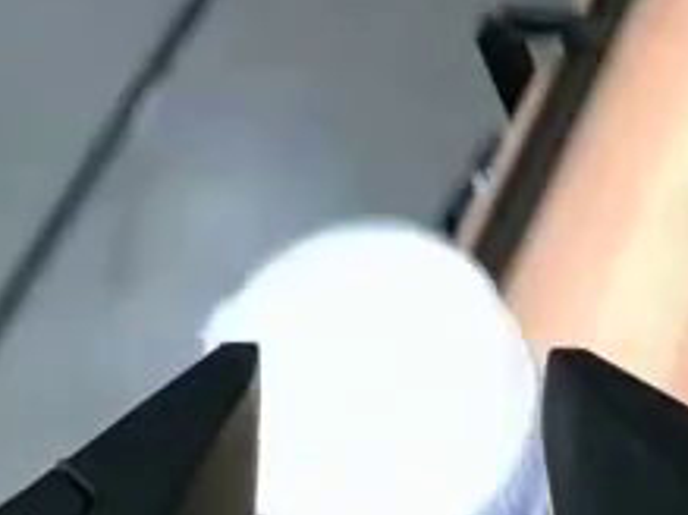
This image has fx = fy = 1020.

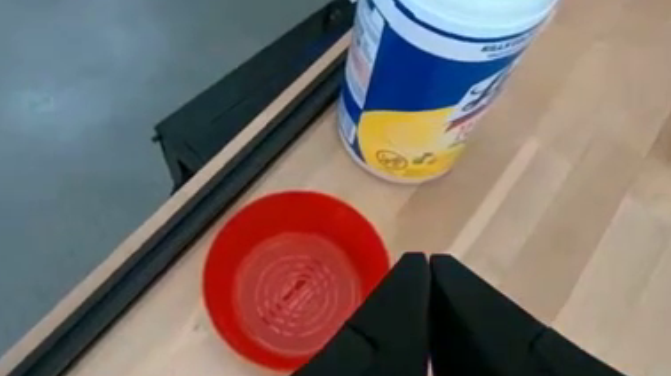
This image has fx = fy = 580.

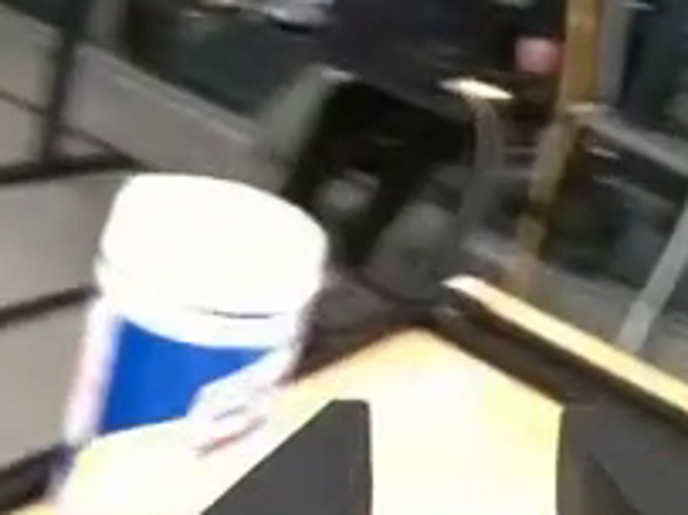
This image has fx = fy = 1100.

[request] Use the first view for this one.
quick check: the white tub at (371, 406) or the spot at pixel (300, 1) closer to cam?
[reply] The white tub at (371, 406)
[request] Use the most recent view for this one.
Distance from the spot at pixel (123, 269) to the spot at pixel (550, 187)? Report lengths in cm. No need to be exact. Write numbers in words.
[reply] Two hundred fifty-six centimetres
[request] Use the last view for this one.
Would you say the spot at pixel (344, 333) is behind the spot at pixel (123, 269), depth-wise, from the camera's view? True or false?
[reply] True
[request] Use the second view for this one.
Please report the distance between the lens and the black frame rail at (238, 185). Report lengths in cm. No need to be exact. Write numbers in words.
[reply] Forty-three centimetres
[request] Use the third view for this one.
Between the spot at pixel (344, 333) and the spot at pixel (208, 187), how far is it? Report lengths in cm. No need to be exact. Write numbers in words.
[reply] Thirty-seven centimetres
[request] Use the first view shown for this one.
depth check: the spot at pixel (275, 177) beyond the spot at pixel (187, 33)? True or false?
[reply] False
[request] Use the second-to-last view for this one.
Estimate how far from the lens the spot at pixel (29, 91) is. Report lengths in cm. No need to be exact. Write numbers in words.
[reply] One hundred forty-eight centimetres
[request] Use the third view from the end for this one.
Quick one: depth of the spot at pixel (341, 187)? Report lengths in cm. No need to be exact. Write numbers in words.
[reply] One hundred eighty centimetres
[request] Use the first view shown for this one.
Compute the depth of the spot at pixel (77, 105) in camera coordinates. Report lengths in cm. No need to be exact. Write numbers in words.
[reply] Two hundred twenty centimetres
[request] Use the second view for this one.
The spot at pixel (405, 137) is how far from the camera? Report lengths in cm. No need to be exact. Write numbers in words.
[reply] Thirty-nine centimetres
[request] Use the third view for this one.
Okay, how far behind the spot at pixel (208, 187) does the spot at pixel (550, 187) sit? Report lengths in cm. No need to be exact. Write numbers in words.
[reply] Two hundred forty-one centimetres
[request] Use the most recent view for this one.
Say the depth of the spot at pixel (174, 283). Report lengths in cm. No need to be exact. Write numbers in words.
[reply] Fifty-five centimetres
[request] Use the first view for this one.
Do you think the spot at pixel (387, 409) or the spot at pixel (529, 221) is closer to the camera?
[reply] The spot at pixel (387, 409)
